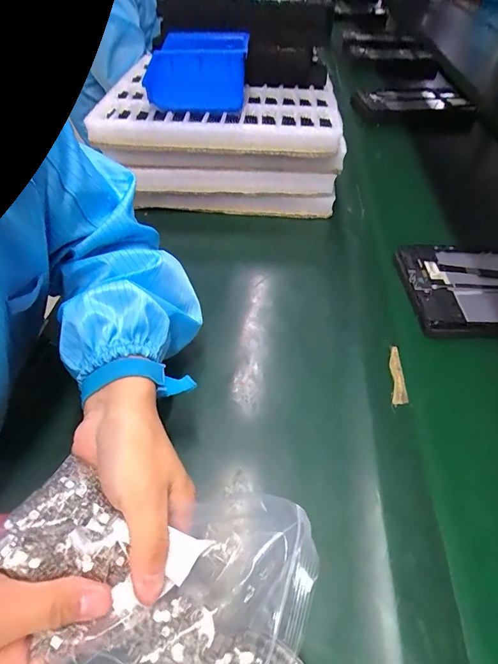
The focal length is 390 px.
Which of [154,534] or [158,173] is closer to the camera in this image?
[154,534]

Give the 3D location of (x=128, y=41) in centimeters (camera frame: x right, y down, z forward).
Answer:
(-23.9, -57.4, 77.1)

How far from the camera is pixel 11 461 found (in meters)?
0.300

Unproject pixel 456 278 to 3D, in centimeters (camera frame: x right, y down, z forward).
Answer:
(25.1, -6.5, 47.2)

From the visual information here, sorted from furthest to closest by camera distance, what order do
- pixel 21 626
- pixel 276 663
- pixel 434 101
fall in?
1. pixel 434 101
2. pixel 276 663
3. pixel 21 626

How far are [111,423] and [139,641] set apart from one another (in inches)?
4.64

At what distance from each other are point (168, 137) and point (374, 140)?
0.547 m

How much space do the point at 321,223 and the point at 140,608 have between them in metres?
0.524

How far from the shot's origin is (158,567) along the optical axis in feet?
0.692

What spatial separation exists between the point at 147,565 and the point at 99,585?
26mm

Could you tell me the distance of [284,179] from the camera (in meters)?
0.533

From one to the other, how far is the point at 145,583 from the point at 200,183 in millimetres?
483

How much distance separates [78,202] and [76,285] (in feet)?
0.240

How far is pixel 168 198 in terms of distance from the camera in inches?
22.66

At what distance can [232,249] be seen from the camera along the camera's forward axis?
23.41 inches

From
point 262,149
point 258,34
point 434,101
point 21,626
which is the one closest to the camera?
point 21,626

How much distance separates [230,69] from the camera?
18.91 inches

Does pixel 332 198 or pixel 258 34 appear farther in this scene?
pixel 258 34

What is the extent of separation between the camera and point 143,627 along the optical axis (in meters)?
0.213

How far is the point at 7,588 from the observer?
0.195 metres

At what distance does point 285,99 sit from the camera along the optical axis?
0.575 m

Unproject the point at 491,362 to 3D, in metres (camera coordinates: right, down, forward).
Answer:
(0.257, 0.033, 0.414)

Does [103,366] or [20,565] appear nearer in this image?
[20,565]
